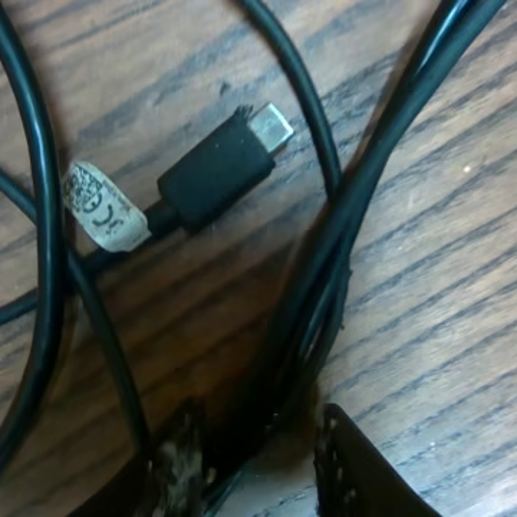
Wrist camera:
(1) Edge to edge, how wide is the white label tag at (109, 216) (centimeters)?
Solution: 1.0 cm
